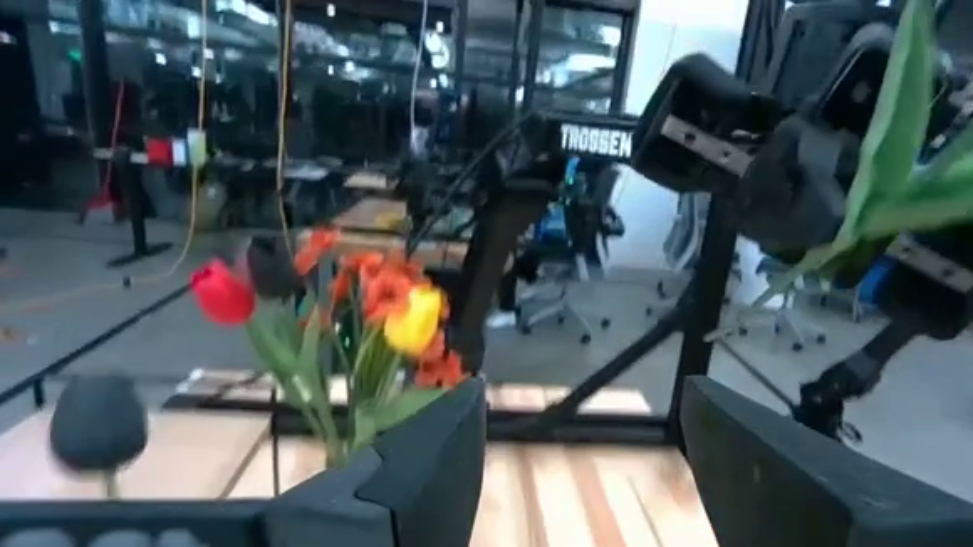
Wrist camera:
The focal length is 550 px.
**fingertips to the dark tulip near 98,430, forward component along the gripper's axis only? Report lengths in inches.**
roughly 4.0 inches

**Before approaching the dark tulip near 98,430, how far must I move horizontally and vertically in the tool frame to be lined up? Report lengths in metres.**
left 0.200 metres / down 0.073 metres

